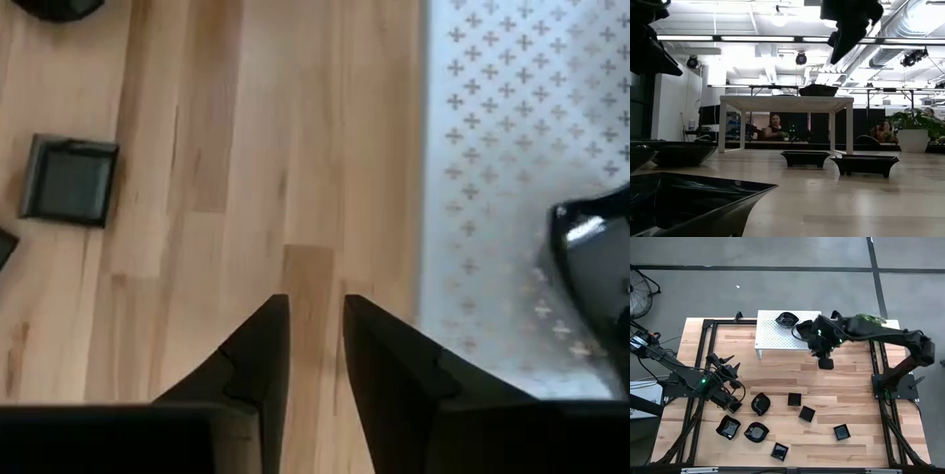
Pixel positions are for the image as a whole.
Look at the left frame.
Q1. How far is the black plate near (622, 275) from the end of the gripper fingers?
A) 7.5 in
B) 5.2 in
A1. B

